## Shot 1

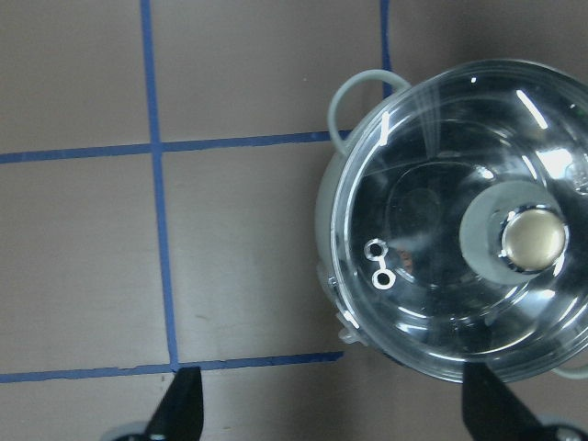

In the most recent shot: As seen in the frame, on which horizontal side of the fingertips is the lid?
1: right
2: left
1
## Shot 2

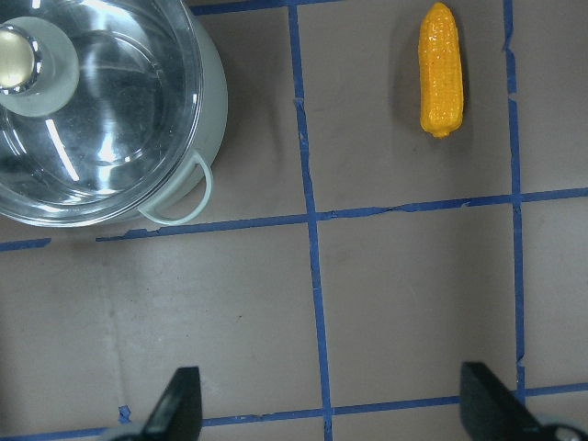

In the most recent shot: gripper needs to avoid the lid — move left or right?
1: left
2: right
2
